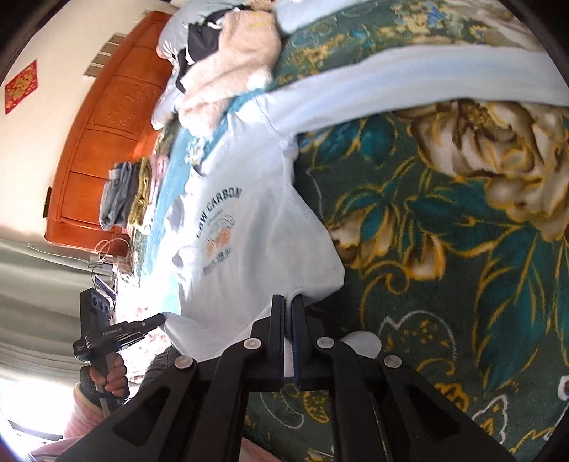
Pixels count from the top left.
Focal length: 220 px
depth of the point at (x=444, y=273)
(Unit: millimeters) Maybe 112 millimeters.
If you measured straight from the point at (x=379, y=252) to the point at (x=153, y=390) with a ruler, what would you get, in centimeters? That's roughly 15.5 centimeters.
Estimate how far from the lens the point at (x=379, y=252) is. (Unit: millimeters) I'd estimate 149 millimeters.
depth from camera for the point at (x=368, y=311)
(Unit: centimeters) Maybe 14.7 centimeters.
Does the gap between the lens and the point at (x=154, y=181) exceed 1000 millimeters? no
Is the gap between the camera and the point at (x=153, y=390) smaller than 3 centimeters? no
